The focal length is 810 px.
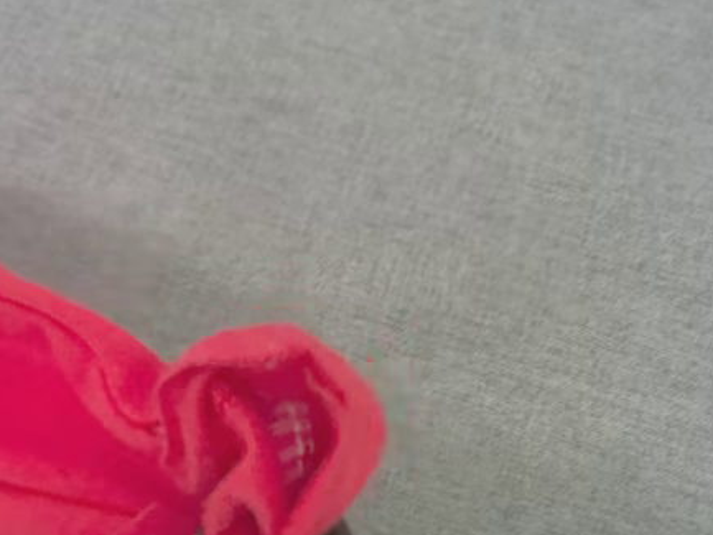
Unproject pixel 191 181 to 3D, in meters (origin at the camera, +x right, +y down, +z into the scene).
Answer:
(-0.043, -0.022, 0.210)

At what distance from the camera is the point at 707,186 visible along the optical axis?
0.736 feet

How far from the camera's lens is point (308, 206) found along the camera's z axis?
210 millimetres

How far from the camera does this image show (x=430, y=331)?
0.198m

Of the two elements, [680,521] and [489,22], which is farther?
[489,22]

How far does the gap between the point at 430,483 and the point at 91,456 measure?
76 mm

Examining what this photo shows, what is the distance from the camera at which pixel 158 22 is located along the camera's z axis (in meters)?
0.234

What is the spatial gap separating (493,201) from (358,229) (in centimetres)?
3.5

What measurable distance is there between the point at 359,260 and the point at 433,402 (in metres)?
0.040

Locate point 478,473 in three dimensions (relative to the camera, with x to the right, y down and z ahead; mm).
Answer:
(27, 47, 185)

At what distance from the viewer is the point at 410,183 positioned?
21.6 cm

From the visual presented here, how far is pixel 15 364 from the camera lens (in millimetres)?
163

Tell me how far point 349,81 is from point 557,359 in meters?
0.093

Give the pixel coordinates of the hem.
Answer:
[270, 441]

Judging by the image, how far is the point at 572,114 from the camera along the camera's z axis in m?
0.231

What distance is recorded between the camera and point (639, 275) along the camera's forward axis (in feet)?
0.690
